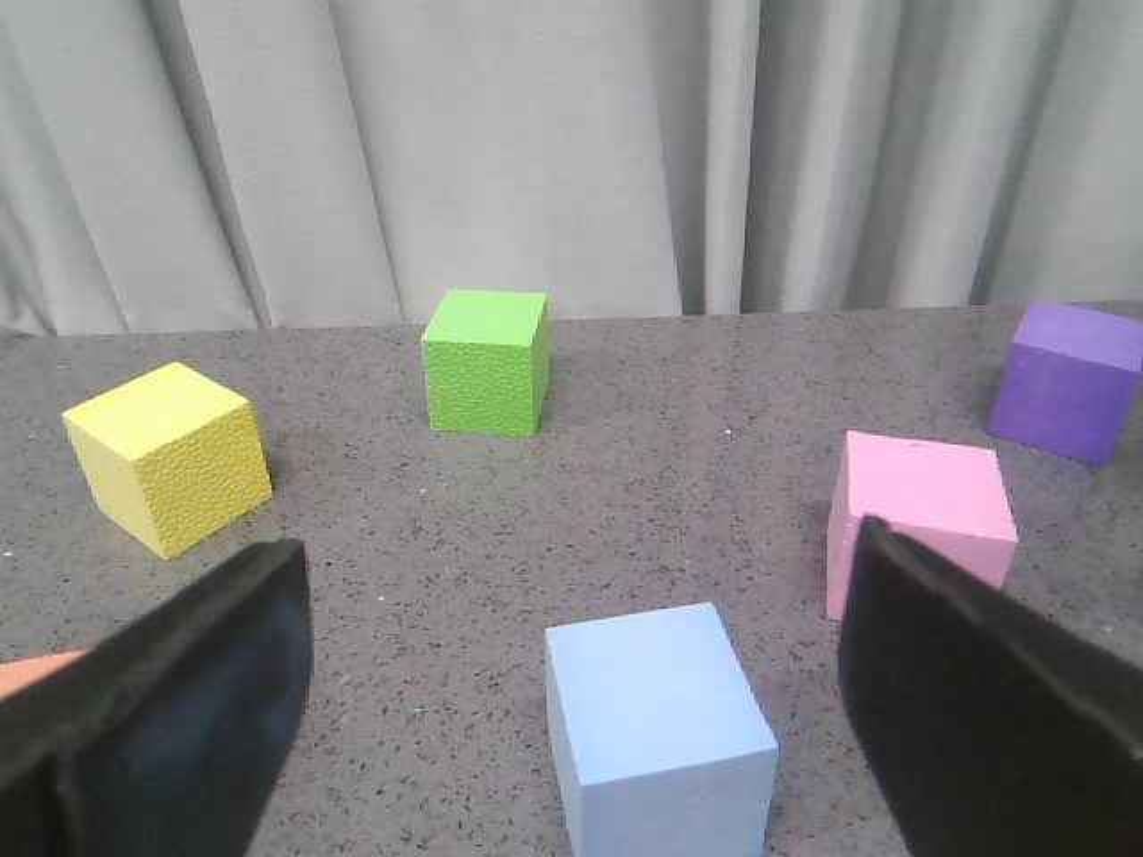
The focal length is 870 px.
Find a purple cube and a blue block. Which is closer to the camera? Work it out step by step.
Purple cube: at (1074, 370), depth: about 45.1 cm
Blue block: at (665, 748), depth: about 26.3 cm
Depths: 26.3 < 45.1
Closer to the camera: blue block
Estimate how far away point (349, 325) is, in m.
0.608
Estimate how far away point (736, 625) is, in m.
0.380
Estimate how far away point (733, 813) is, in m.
0.276
